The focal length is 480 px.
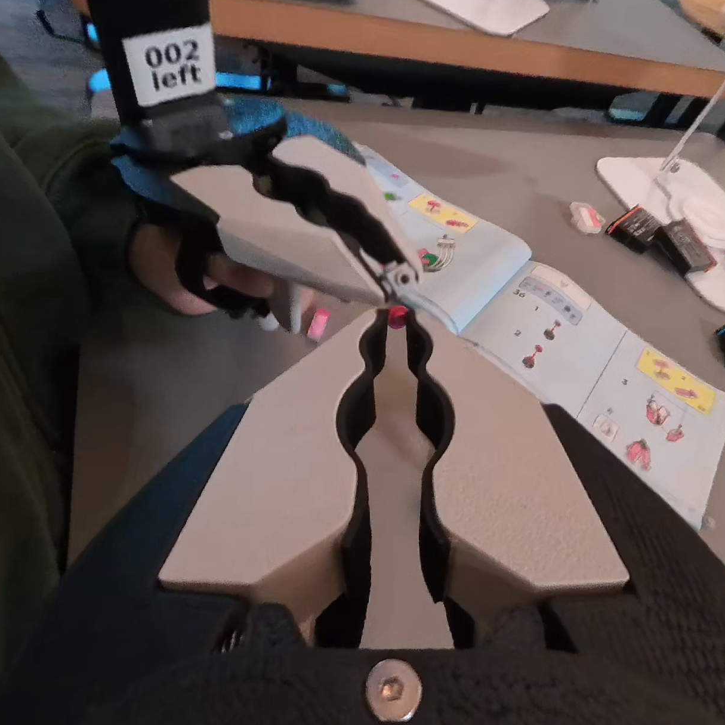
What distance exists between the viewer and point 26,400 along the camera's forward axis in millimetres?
211

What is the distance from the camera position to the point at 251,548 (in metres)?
0.071

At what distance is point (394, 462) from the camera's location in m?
0.276

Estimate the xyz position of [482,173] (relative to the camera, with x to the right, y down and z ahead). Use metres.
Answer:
(0.121, -0.186, 0.460)

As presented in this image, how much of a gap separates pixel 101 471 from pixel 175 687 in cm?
22.2

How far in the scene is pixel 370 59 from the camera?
1.536ft

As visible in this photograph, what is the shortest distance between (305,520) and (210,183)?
15.0 centimetres

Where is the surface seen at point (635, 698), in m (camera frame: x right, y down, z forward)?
(0.028, 0.034, 0.048)

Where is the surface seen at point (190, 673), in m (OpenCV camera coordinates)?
(-0.018, 0.033, 0.054)

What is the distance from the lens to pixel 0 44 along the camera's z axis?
161.8cm

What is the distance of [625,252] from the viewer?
17.08 inches

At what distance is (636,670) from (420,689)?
0.025 metres

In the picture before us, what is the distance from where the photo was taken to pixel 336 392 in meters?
0.100

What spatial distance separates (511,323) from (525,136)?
29.2cm

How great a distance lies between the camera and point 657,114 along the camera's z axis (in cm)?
74.6

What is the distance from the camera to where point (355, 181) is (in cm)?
17.9
